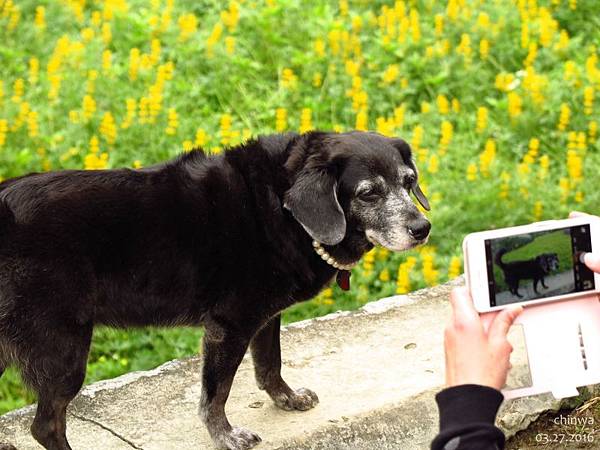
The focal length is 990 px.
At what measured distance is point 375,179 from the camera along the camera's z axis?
3652 millimetres

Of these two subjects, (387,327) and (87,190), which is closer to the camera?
(87,190)

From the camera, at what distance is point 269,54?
7.15 metres

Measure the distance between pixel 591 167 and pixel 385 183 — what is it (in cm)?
280

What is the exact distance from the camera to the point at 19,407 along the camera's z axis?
4.43m

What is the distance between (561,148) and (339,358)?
2846mm

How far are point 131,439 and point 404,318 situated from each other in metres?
1.49

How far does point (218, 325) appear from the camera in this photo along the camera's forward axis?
3617 millimetres

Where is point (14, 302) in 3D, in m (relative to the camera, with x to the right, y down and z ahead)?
(-0.94, 0.26, 3.27)

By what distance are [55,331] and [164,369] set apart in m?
1.01

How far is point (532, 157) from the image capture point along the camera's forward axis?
6.37 meters

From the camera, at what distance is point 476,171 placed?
609 centimetres

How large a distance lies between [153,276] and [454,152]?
3248 millimetres

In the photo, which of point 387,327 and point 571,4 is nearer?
point 387,327

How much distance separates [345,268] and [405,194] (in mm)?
369

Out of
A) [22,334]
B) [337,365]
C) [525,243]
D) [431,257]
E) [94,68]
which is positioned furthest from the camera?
[94,68]

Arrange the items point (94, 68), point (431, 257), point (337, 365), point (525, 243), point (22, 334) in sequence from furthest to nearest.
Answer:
point (94, 68) → point (431, 257) → point (337, 365) → point (22, 334) → point (525, 243)

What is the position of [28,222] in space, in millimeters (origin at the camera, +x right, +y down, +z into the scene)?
(-904, -8, 3303)

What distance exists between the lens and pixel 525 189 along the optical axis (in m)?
5.86

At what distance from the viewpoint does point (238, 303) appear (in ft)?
11.7

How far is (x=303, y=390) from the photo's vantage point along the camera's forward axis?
155 inches

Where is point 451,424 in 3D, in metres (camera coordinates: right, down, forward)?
(0.28, 0.36, 1.80)

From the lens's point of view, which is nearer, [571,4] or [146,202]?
[146,202]
